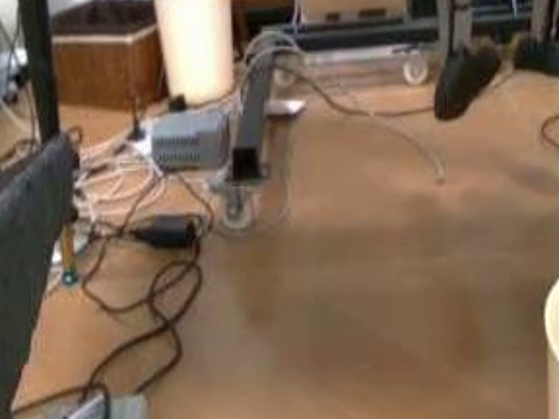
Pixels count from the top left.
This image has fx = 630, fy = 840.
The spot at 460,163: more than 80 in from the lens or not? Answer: No.
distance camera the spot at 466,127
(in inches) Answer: 62.6 in.
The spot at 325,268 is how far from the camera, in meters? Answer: 1.160 m.
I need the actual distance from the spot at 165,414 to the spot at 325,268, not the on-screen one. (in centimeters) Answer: 37.8 cm.
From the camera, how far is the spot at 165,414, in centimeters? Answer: 90.5 cm.
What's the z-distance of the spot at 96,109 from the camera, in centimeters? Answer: 200.4 cm.
